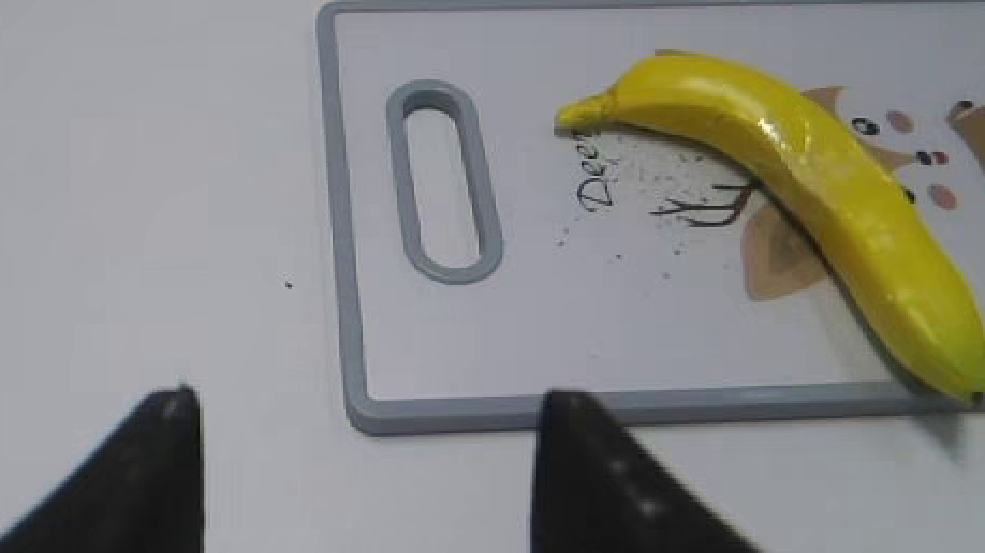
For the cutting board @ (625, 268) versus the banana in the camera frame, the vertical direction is down.
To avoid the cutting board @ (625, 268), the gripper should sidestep left.
